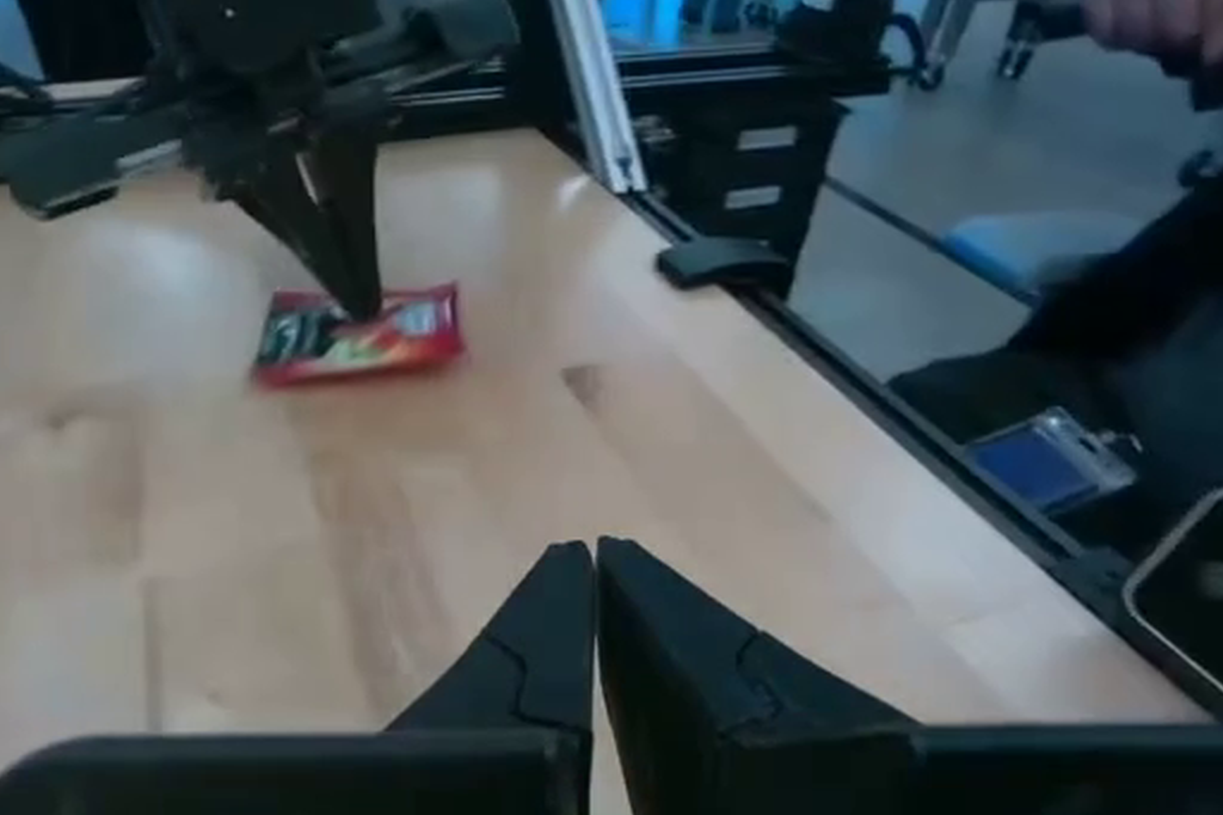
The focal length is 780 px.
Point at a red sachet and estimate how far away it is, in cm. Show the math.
Position in the image: (318, 345)
Edge pixels: (264, 339), (460, 330)
Apparent size = sqrt((460 - 264)^2 + (339 - 330)^2) = 196 px
Real size: about 7.4 cm
Depth = focal length * real size / apparent size = 780 * 7.4 / 196 = 29.4 cm
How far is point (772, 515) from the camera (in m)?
0.226
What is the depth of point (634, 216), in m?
0.388
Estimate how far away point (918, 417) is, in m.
0.264
